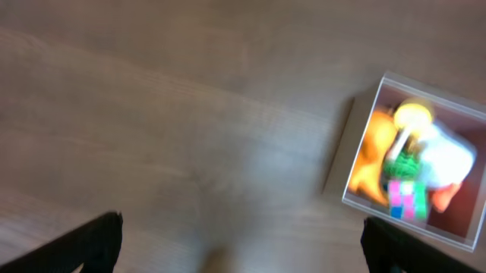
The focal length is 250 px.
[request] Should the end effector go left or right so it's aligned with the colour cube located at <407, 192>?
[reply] My answer: right.
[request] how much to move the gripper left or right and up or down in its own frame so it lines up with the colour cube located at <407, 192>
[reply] The gripper should go 0.251 m to the right and 0.169 m down.
